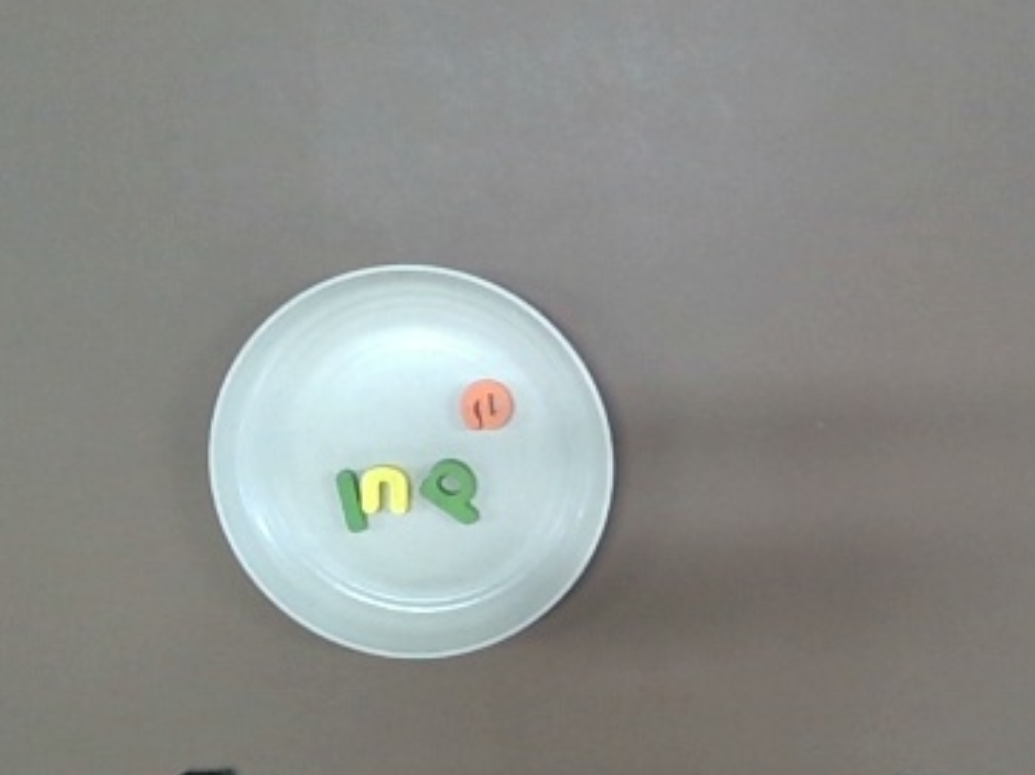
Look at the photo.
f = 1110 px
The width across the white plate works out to 0.198 m.
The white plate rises 0.019 m from the tabletop.
